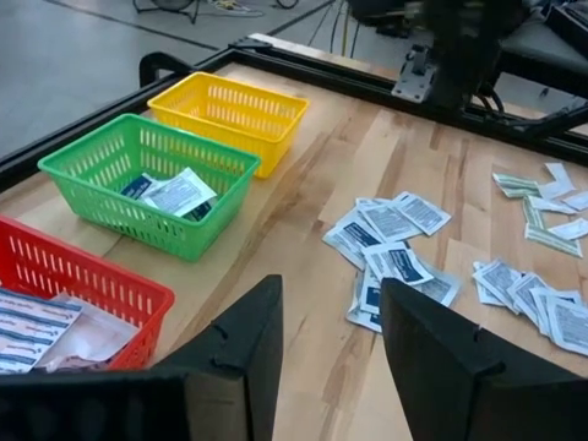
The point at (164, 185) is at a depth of 351 millimeters.
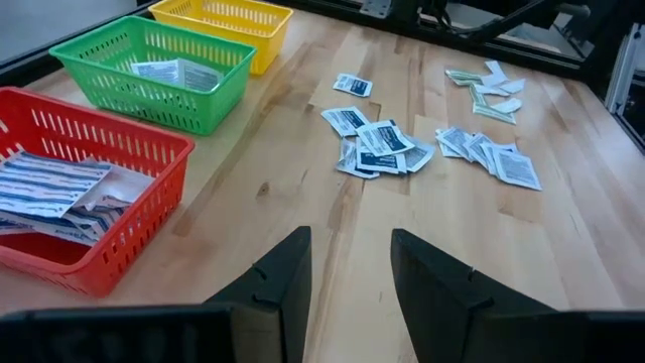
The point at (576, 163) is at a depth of 396 millimeters.
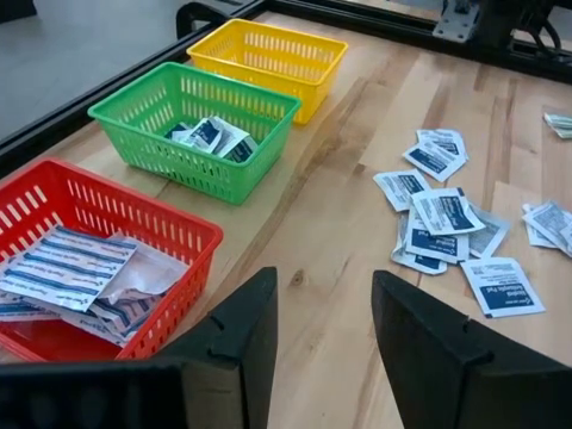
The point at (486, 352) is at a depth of 62 millimeters.
